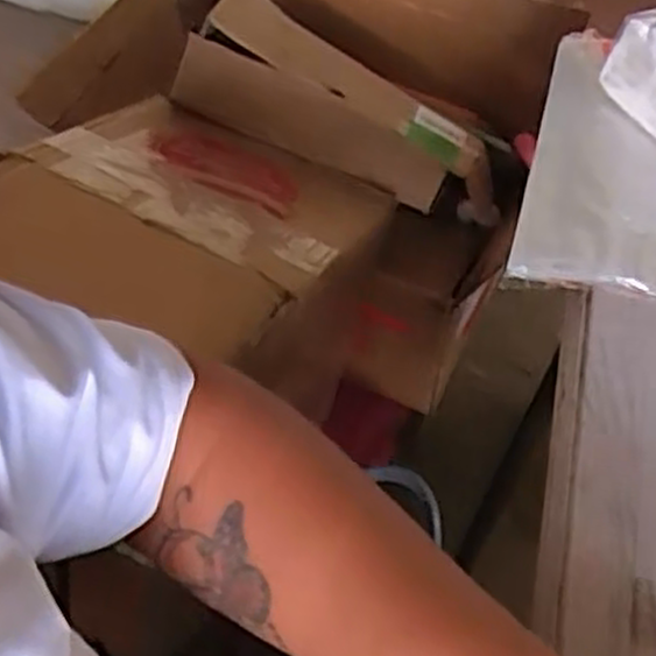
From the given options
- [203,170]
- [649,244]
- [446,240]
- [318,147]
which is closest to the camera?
[649,244]

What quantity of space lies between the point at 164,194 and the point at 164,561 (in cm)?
40.3

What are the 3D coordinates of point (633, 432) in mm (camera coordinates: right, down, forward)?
(157, 54, 459)

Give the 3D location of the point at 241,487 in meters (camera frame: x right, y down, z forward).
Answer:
(-0.034, 0.063, 0.354)

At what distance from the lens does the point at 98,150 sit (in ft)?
2.38

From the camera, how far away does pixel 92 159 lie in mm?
716

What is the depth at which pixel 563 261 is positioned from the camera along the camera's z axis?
52.2 cm

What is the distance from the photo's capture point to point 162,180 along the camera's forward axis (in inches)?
28.60

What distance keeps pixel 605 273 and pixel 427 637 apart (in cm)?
27.1

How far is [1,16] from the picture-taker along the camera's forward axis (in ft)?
6.33

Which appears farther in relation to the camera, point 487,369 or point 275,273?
point 487,369

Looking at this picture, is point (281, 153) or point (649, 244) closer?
point (649, 244)

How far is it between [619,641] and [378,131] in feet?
1.71

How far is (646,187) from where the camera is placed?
0.56 meters

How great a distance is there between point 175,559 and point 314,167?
1.746ft

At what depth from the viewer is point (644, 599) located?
39.9cm

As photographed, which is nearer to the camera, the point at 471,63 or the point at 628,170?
the point at 628,170

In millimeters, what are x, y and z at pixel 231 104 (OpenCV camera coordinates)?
(-92, -213, 841)

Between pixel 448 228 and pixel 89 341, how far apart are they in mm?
645

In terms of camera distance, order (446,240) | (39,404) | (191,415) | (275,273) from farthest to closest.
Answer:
(446,240) → (275,273) → (191,415) → (39,404)

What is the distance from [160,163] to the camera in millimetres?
745

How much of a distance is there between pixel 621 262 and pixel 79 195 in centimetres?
40.0

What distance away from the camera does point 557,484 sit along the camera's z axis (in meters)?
0.45
